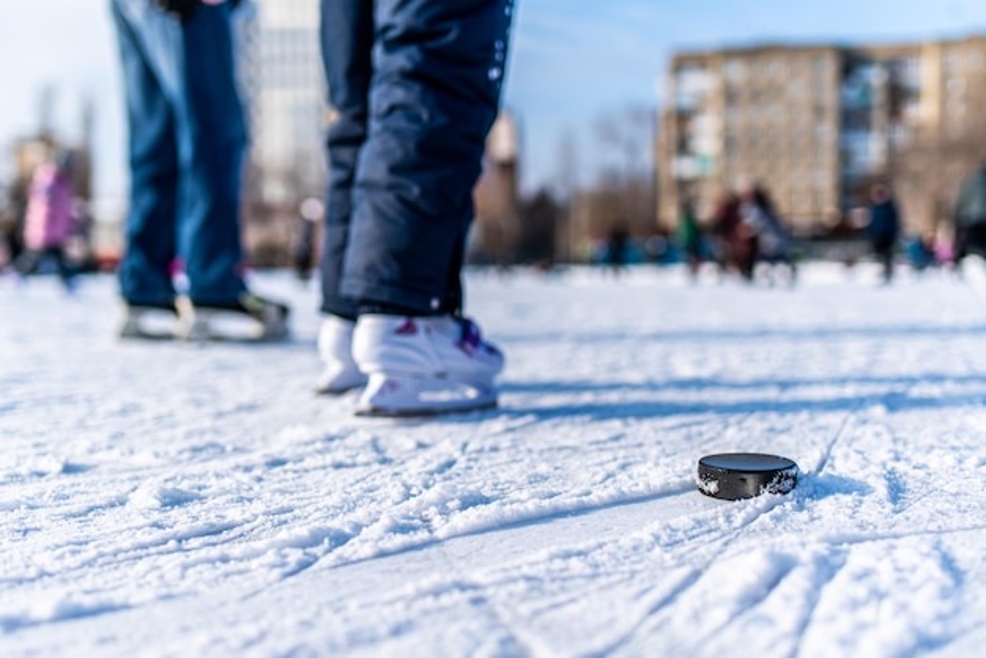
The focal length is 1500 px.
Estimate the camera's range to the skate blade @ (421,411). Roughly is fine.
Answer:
8 feet
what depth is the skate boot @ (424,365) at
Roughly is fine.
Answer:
9 feet
